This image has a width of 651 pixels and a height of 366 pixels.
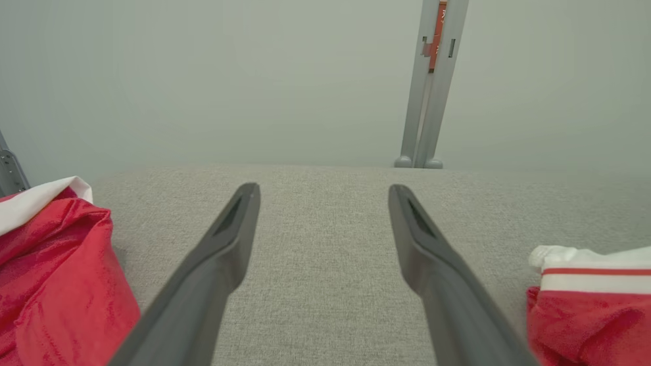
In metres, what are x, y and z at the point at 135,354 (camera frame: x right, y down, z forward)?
(-0.032, 0.029, 0.053)

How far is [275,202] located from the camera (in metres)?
0.36

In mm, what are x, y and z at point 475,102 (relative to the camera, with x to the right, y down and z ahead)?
(318, -171, 686)

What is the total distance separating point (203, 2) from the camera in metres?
0.60

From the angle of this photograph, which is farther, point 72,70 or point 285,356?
point 72,70

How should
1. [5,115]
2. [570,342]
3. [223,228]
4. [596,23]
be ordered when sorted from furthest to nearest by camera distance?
[5,115], [596,23], [570,342], [223,228]

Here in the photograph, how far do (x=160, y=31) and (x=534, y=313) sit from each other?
737 millimetres

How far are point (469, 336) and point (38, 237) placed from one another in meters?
0.30

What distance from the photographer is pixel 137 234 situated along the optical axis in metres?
0.31

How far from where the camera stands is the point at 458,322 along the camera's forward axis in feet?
0.22

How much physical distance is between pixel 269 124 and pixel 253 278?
51.6 cm

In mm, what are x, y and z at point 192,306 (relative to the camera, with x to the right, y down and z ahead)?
(-27, 25, 64)

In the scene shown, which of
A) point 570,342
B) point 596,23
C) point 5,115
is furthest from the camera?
point 5,115

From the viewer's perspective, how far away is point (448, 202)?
363 mm

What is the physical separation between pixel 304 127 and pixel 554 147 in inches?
22.26

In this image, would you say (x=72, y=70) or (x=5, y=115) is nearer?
(x=72, y=70)

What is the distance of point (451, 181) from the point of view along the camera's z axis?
1.358 ft

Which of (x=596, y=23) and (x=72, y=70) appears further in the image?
(x=72, y=70)

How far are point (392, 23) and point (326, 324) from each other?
1.893ft

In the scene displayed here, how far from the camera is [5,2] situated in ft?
1.93

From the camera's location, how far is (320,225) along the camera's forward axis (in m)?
0.32

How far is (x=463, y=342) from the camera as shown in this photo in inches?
2.48

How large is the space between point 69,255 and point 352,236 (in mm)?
237
